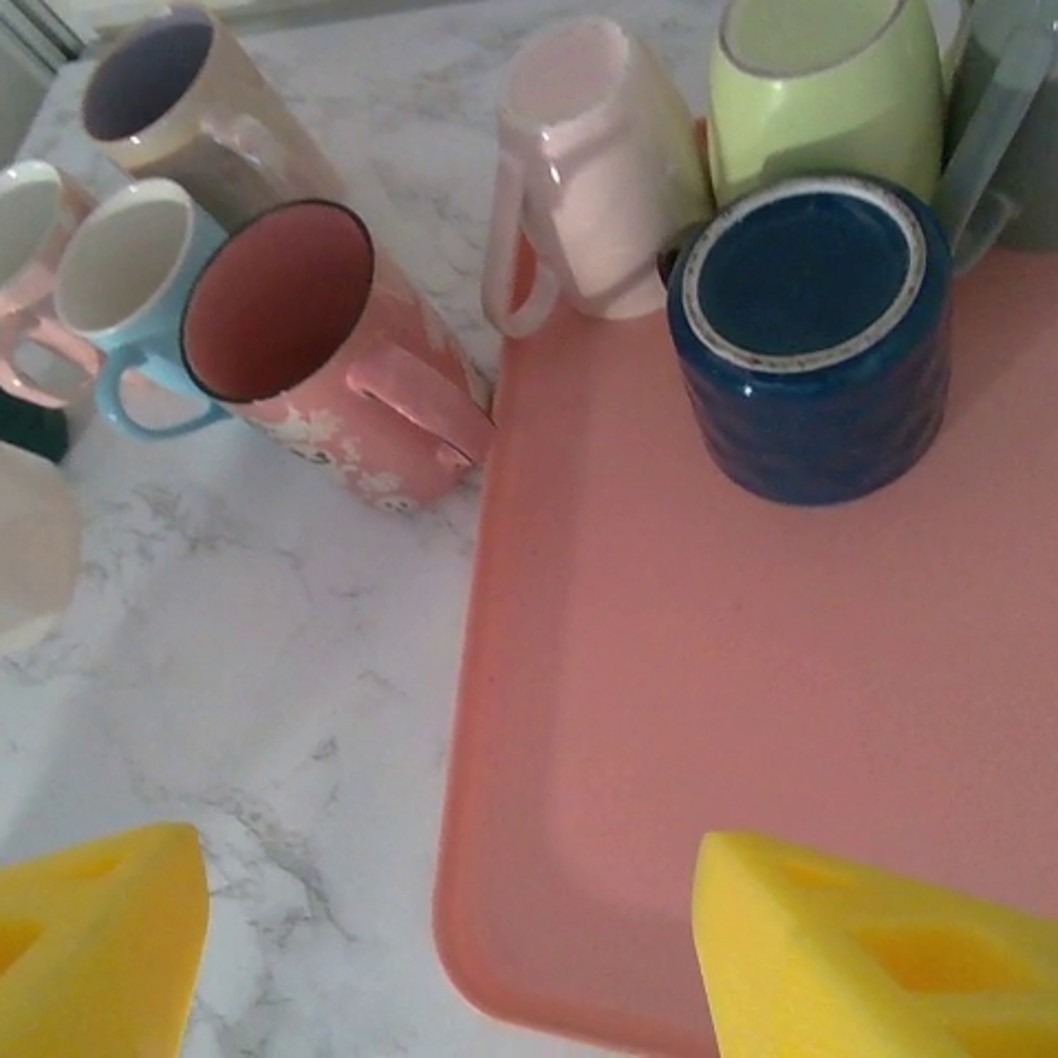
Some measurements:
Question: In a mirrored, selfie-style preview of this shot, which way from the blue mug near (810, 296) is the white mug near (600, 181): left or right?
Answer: right

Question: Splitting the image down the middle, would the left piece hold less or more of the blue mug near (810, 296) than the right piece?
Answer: less

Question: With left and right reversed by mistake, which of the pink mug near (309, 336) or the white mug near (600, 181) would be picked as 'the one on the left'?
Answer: the white mug

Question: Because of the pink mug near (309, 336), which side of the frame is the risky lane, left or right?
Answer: left

